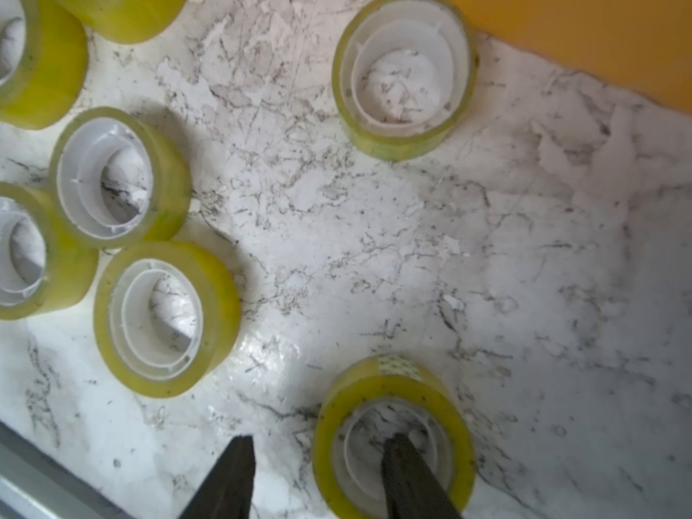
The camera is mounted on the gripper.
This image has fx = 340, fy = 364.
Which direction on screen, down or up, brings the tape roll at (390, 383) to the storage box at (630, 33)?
Up
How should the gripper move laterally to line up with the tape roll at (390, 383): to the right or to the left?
Right
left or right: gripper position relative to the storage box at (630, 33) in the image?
Left
